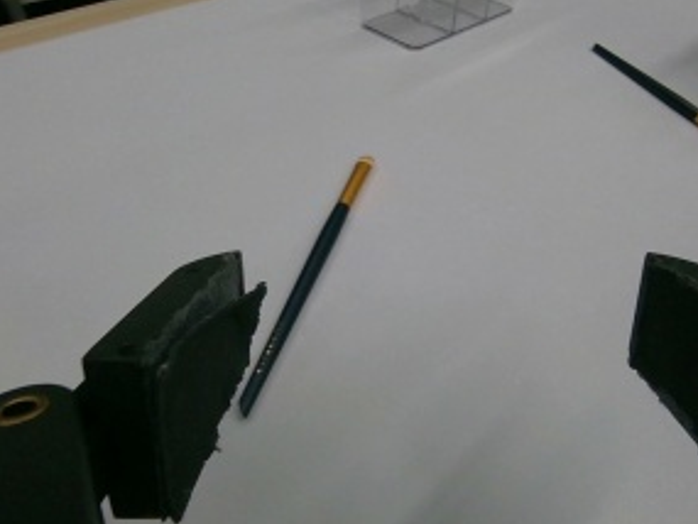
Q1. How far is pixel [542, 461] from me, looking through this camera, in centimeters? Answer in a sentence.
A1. Pixel [542, 461] sits 17.6 cm from the camera.

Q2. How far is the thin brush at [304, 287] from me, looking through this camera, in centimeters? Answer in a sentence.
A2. The thin brush at [304, 287] sits 22.2 cm from the camera.

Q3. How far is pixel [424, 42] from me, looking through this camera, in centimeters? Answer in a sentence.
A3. Pixel [424, 42] sits 38.5 cm from the camera.

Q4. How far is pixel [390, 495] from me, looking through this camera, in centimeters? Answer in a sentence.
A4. Pixel [390, 495] sits 16.9 cm from the camera.

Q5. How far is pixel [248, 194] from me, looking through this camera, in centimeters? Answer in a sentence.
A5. Pixel [248, 194] sits 26.9 cm from the camera.

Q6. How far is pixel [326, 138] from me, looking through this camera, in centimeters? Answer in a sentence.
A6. Pixel [326, 138] sits 30.2 cm from the camera.

